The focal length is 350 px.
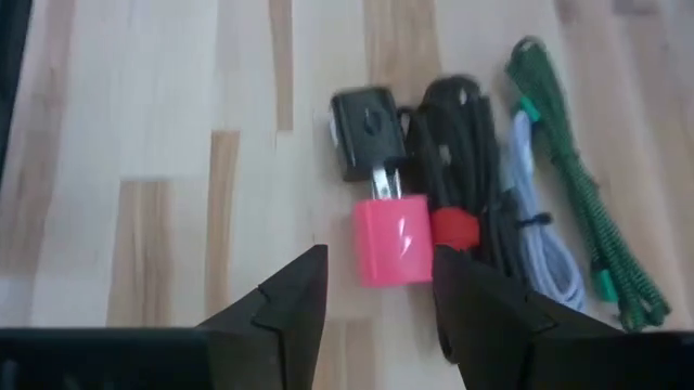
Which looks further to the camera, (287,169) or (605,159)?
(605,159)

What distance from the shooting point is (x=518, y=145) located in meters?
0.183

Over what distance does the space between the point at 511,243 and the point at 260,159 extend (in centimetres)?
13.8

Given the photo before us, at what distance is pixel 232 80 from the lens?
0.200 meters

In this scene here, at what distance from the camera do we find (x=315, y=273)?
0.276ft

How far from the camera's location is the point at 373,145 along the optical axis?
16.8cm

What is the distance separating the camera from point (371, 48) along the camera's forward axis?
21.5 cm

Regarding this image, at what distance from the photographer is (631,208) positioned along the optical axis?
0.211 metres

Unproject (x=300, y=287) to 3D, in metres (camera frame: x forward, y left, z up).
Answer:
(0.074, 0.010, -0.019)

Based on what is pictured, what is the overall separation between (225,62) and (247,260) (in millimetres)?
114

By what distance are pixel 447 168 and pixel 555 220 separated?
0.082 metres

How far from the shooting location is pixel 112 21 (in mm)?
199

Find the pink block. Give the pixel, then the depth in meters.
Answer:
(393, 241), 0.154 meters

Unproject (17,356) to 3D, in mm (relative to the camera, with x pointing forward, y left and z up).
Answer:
(36, 34, -16)

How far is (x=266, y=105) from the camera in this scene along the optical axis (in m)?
0.199

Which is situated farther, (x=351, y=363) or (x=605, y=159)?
(x=605, y=159)

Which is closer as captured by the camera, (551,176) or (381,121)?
(381,121)

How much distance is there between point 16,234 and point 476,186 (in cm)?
22.7
